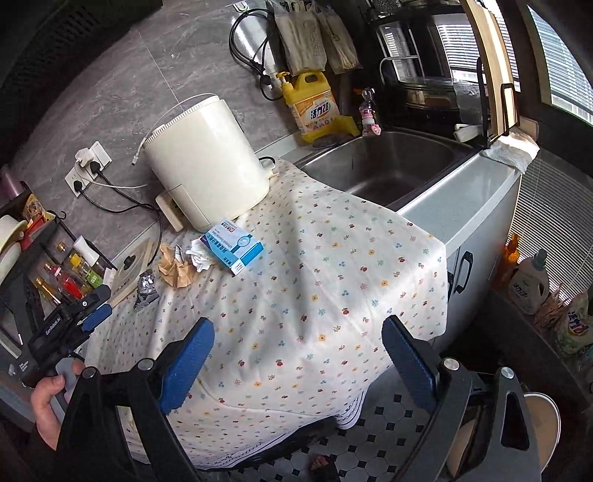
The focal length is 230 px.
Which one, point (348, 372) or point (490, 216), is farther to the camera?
point (490, 216)

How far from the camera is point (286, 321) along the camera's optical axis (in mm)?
253

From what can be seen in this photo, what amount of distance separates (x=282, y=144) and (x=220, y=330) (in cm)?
59.0

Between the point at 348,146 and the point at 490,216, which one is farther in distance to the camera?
the point at 348,146

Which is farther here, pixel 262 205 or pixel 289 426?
pixel 262 205

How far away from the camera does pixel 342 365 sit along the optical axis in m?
0.245

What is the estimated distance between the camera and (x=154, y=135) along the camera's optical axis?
0.324 m

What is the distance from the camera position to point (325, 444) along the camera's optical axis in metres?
0.787

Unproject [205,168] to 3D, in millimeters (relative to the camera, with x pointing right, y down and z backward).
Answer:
(-174, -165, -389)

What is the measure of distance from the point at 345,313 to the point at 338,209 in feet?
0.574

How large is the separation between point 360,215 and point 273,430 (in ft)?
1.201

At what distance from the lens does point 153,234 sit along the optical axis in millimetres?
633

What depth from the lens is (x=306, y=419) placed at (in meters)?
0.294

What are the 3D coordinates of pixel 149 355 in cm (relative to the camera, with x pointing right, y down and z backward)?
(-24.3, 16.7, -29.1)

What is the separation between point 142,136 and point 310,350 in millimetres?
684

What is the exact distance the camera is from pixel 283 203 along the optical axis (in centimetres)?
42.1

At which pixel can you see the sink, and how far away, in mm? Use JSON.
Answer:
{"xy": [386, 167], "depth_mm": 591}

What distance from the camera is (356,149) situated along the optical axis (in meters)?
0.584

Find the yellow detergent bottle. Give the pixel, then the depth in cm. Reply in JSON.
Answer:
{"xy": [315, 104], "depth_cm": 55.7}
